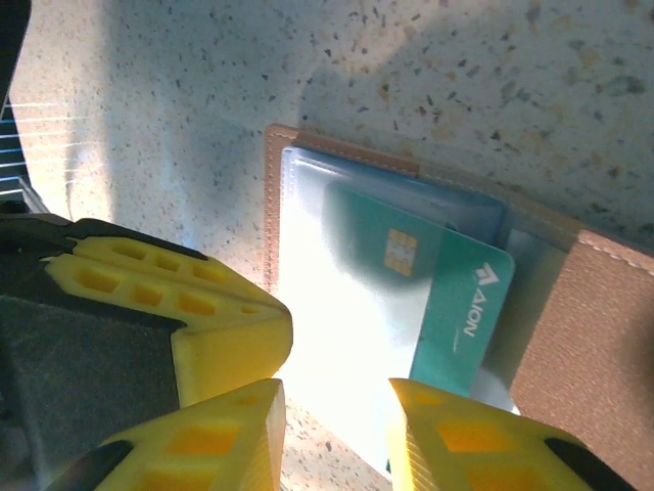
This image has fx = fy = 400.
Estimate how far from the lens pixel (205, 295) is. (Unit: inches) Don't use digits.
=> four inches
Estimate how far from the lens the teal card at (429, 287) is. (Unit: inches) Don't use digits.
=> four inches
Estimate how far from the lens pixel (24, 15) is. (Unit: inches) Don't use digits.
=> four inches
Estimate how far from the lens pixel (351, 142) is. (Unit: inches) Don't use digits.
=> five inches
Estimate how far from the lens pixel (570, 342) is. (Unit: inches) Don't use digits.
=> three inches
Estimate how far from the lens pixel (293, 101) is. (Unit: inches) Don't use digits.
=> five inches
Tell me the distance between the camera and pixel (418, 83). (Unit: inches) Don't use digits.
=> four inches
What's the camera's distance to pixel (268, 125) in inches? Don't use digits.
=> six inches
